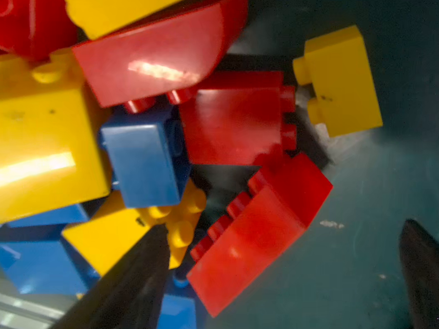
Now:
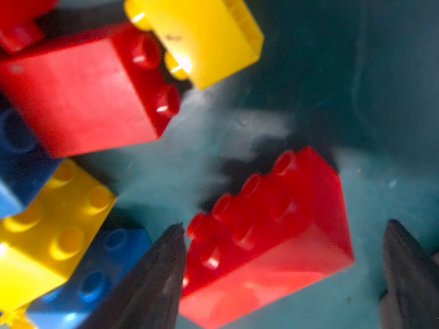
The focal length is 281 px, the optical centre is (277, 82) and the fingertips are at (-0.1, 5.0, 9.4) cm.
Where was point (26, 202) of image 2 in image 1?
[181, 197]
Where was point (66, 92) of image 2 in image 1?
[228, 115]
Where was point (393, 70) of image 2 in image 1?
out of view
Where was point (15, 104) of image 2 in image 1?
[182, 118]
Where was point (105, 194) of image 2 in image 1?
[203, 197]
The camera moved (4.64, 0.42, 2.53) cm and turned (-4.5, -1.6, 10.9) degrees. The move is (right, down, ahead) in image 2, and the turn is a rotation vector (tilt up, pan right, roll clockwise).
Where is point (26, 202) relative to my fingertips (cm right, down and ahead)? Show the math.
In image 1: (181, 197)
Lens distortion: small
Without the rotation = (181, 197) rotated by (4.5, 1.6, -10.9) degrees = (213, 186)
Disparity in x = 213 - 26 = 187 px
Pixels from centre = 213 - 277 = -64 px
Depth = (focal length * move right - pixels from centre * move ahead) / disparity = (281 * 4.64 - (-64) * 2.53) / 187 = (1303.84 - (-161.92)) / 187 = 1465.76 / 187 = 7.8 cm
Right of the camera = (x - centre x) * depth / focal length = (26 - 277) * 7.8 / 281 = -7.0 cm
Down from the camera = (y - centre y) * depth / focal length = (202 - 82) * 7.8 / 281 = 3.3 cm
From the fingertips = (right, down, depth) - fingertips = (-7.0, 3.3, 7.8) - (-0.1, 5.0, 9.4) = (-6.9, -1.7, -1.6) cm
Would closing now pinch that exact spot? no
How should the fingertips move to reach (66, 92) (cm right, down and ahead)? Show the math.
In image 1: (228, 115)
Lens distortion: small
Without the rotation = (228, 115) rotated by (4.5, 1.6, -10.9) degrees = (241, 101)
Disparity in x = 241 - 66 = 175 px
Pixels from centre = 241 - 277 = -36 px
Depth = (focal length * move right - pixels from centre * move ahead) / disparity = (281 * 4.64 - (-36) * 2.53) / 175 = (1303.84 - (-91.08)) / 175 = 1394.92 / 175 = 8.0 cm
Right of the camera = (x - centre x) * depth / focal length = (66 - 277) * 8.0 / 281 = -6.0 cm
Down from the camera = (y - centre y) * depth / focal length = (92 - 82) * 8.0 / 281 = 0.3 cm
From the fingertips = (right, down, depth) - fingertips = (-6.0, 0.3, 8.0) - (-0.1, 5.0, 9.4) = (-5.9, -4.7, -1.4) cm
Would closing now pinch that exact spot? no
